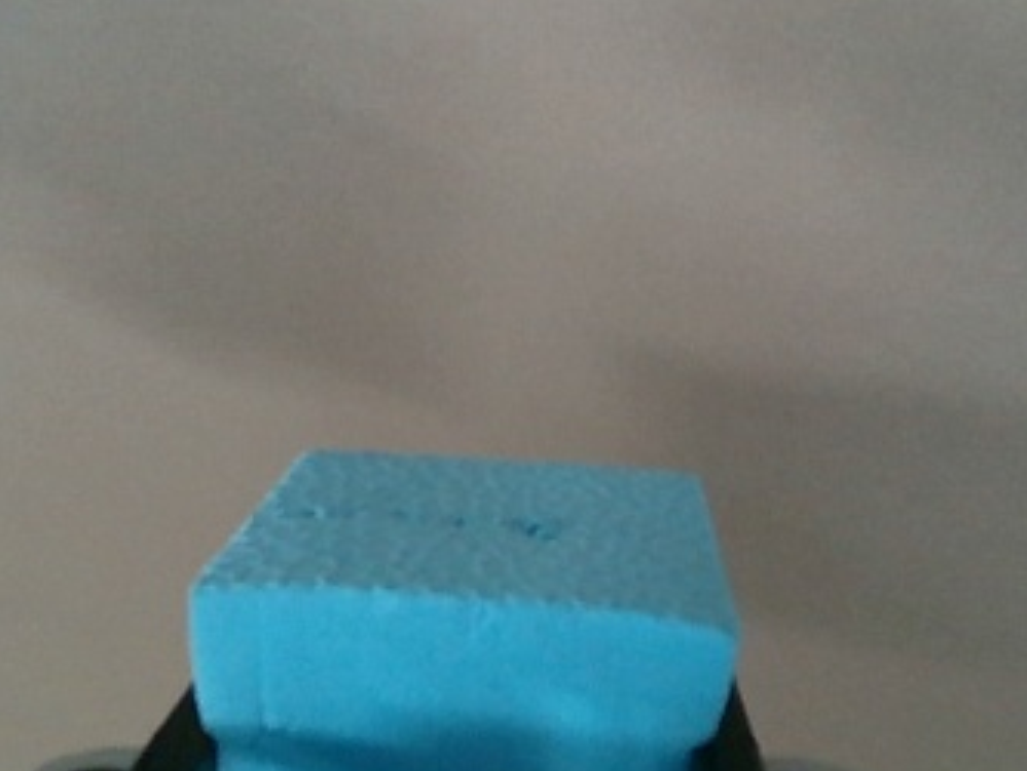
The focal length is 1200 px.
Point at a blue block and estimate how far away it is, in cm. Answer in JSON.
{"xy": [464, 661], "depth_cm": 12.1}
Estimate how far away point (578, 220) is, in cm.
27.4
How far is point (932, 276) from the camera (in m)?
0.265
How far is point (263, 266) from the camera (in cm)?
29.0
